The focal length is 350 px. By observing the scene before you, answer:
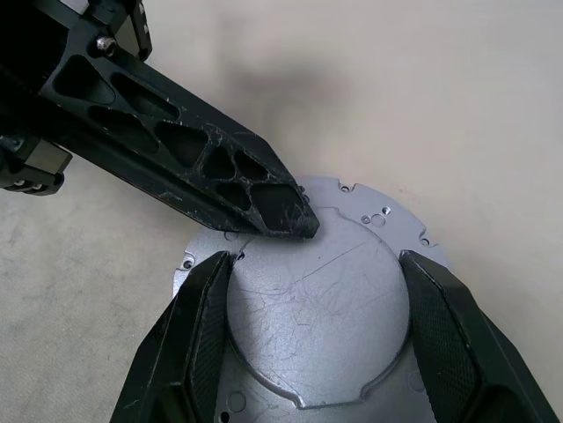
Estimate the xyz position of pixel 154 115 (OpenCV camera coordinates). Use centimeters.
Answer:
(-3.0, -2.3, 8.6)

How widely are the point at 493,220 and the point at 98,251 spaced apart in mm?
163

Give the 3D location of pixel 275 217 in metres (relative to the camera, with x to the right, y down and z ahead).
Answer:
(0.000, 0.002, 0.098)

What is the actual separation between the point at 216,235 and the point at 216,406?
1.86 inches

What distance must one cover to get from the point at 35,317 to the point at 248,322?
86mm

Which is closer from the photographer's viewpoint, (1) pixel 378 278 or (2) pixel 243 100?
(1) pixel 378 278

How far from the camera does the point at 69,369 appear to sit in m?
0.12

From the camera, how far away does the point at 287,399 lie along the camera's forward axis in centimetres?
8.5

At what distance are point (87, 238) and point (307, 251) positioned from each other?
0.304 ft

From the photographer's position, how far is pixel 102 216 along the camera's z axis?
143mm

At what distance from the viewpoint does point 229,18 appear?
0.646 ft

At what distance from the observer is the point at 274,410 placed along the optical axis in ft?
0.28

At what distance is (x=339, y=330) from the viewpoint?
3.62 inches

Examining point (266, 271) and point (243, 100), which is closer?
point (266, 271)

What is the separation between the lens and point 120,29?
9.0cm

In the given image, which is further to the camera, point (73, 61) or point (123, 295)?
point (123, 295)

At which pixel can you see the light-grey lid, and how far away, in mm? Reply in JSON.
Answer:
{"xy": [325, 318], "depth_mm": 94}

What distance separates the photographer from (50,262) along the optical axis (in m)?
0.14
